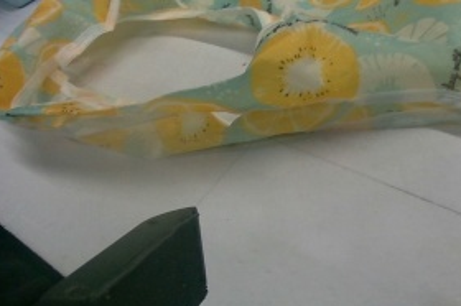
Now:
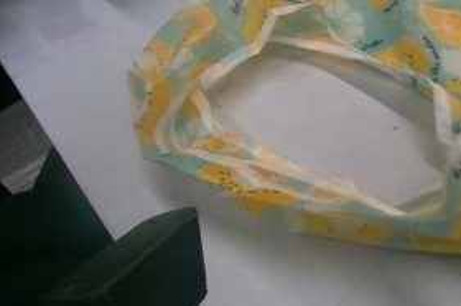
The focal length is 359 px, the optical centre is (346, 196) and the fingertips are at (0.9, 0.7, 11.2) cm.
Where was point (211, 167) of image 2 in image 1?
[55, 104]
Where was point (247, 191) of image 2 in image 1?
[88, 112]
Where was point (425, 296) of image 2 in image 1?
[273, 174]
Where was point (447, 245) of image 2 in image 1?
[278, 124]
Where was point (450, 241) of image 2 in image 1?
[273, 113]
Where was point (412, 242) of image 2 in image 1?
[247, 126]
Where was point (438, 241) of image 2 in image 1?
[265, 116]
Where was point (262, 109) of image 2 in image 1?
[124, 77]
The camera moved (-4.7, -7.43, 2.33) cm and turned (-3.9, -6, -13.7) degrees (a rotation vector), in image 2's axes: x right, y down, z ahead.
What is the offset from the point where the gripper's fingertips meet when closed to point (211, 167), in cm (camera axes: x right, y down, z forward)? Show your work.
Match in image 1: (55, 104)
Lens distortion: small
Corrected for the turn = (55, 104) rotated by (3.9, 6, 13.7) degrees = (137, 26)
Disparity in y = 26 − 167 = -141 px
Pixels from centre = 26 − 196 = -170 px
Depth = (focal length × move down − pixels from centre × move ahead) ÷ disparity = (359 × (-7.43) − (-170) × 2.33) ÷ (-141) = (-2667.37 − (-396.1)) ÷ (-141) = -2271.27 ÷ (-141) = 16.1 cm
Right of the camera = (x − centre x) × depth ÷ focal length = (211 − 346) × 16.1 ÷ 359 = -6.1 cm
Down from the camera = (y − centre y) × depth ÷ focal length = (167 − 196) × 16.1 ÷ 359 = -1.3 cm
From the fingertips = (right, down, depth) − fingertips = (-6.1, -1.3, 16.1) − (0.9, 0.7, 11.2) = (-7.0, -2.0, 4.9) cm
Would the fingertips close on that exact spot? no
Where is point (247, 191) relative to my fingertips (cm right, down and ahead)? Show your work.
Match in image 1: (88, 112)
Lens distortion: small
Corrected for the turn = (88, 112) rotated by (3.9, 6, 13.7) degrees = (164, 40)
Disparity in y = 40 − 191 = -151 px
Pixels from centre = 40 − 196 = -156 px
Depth = (focal length × move down − pixels from centre × move ahead) ÷ disparity = (359 × (-7.43) − (-156) × 2.33) ÷ (-151) = (-2667.37 − (-363.48)) ÷ (-151) = -2303.89 ÷ (-151) = 15.3 cm
Right of the camera = (x − centre x) × depth ÷ focal length = (247 − 346) × 15.3 ÷ 359 = -4.2 cm
Down from the camera = (y − centre y) × depth ÷ focal length = (191 − 196) × 15.3 ÷ 359 = -0.2 cm
From the fingertips = (right, down, depth) − fingertips = (-4.2, -0.2, 15.3) − (0.9, 0.7, 11.2) = (-5.1, -0.9, 4.1) cm
Would the fingertips close on that exact spot? no
